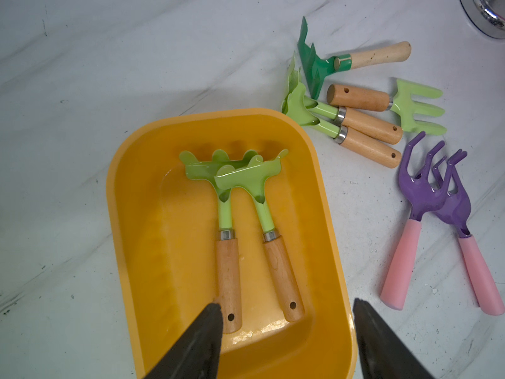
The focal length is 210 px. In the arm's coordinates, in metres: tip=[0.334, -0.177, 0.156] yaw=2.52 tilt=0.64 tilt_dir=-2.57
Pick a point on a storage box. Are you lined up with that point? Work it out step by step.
Storage box: at (166, 262)
Spot straight below the gripper: (248, 257)
Error right in the picture: about -0.080 m
Error up in the picture: about 0.000 m
Picture right, in the arm's axes = (cos(yaw), sin(yaw)) = (cos(2.52), sin(2.52)) = (-0.813, 0.582)
Picture up, in the arm's axes = (-sin(yaw), cos(yaw)) = (-0.582, -0.813)
Move = error right * picture right + error up * picture up = -0.080 * (-0.813, 0.582) + 0.000 * (-0.582, -0.813) = (0.065, -0.047) m
Target = tip + move = (0.334, -0.177) + (0.065, -0.047) = (0.399, -0.224) m
Distance to move = sqrt(0.065^2 + (-0.047)^2) = 0.080 m
Lined up (within 0.02 m)? 0.080 >= 0.02, so no
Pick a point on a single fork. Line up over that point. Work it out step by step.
Single fork: at (418, 108)
Spot straight below the gripper: (248, 257)
Error right in the picture: about 0.230 m
Error up in the picture: about 0.178 m
Picture right, in the arm's axes = (cos(yaw), sin(yaw)) = (cos(2.52), sin(2.52)) = (-0.813, 0.582)
Picture up, in the arm's axes = (-sin(yaw), cos(yaw)) = (-0.582, -0.813)
Move = error right * picture right + error up * picture up = 0.230 * (-0.813, 0.582) + 0.178 * (-0.582, -0.813) = (-0.291, -0.011) m
Target = tip + move = (0.334, -0.177) + (-0.291, -0.011) = (0.043, -0.188) m
Distance to move = sqrt((-0.291)^2 + (-0.011)^2) = 0.291 m
Lined up to begin with (within 0.02 m)? 0.291 >= 0.02, so no
